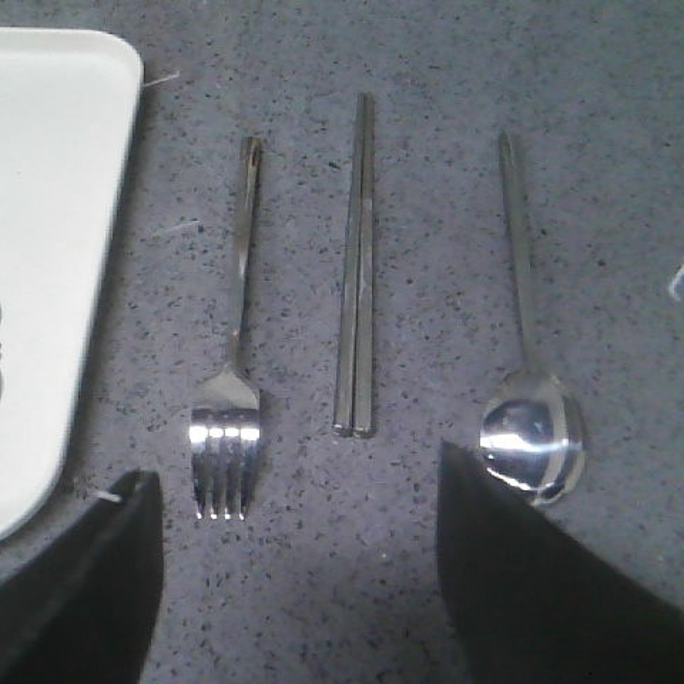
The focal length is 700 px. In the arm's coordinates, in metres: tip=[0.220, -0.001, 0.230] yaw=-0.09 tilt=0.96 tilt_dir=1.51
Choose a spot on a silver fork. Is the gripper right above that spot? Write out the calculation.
Silver fork: at (224, 433)
Spot straight below the gripper: (323, 654)
Offset right in the image ≈ -0.034 m
Offset up in the image ≈ 0.072 m
Image right, in the arm's axes = (cos(yaw), sin(yaw)) = (cos(-0.09), sin(-0.09)) = (0.996, -0.090)
Image up, in the arm's axes = (-sin(yaw), cos(yaw)) = (0.090, 0.996)
Move = offset right · image right + offset up · image up = -0.034 · (0.996, -0.090) + 0.072 · (0.090, 0.996) = (-0.027, 0.075) m
Goal = tip + move = (0.220, -0.001) + (-0.027, 0.075) = (0.193, 0.074) m
Distance to move = √((-0.027)² + 0.075²) = 0.080 m
Lined up (within 0.02 m)? 0.080 ≥ 0.02, so no
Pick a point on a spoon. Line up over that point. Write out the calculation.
Spoon: at (530, 438)
Spot straight below the gripper: (323, 654)
Offset right in the image ≈ 0.077 m
Offset up in the image ≈ 0.071 m
Image right, in the arm's axes = (cos(yaw), sin(yaw)) = (cos(-0.09), sin(-0.09)) = (0.996, -0.090)
Image up, in the arm's axes = (-sin(yaw), cos(yaw)) = (0.090, 0.996)
Move = offset right · image right + offset up · image up = 0.077 · (0.996, -0.090) + 0.071 · (0.090, 0.996) = (0.083, 0.064) m
Goal = tip + move = (0.220, -0.001) + (0.083, 0.064) = (0.303, 0.063) m
Distance to move = √(0.083² + 0.064²) = 0.105 m
Lined up before the move (within 0.02 m)? 0.105 ≥ 0.02, so no
